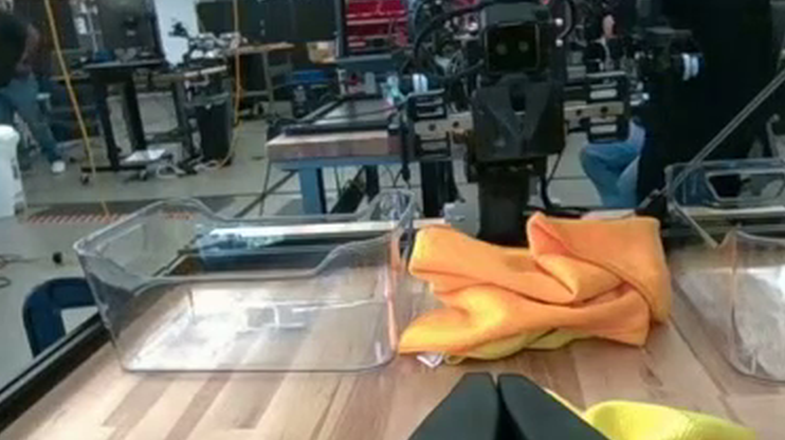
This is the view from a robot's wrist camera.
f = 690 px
Question: Is it true that the orange microfiber towel at (x=553, y=292) is anywhere but the right half of the image?
Answer: No.

Question: After the wrist spins the camera 180 degrees about its viewing axis, where does the orange microfiber towel at (x=553, y=292) appear, right or left?
Answer: Left.

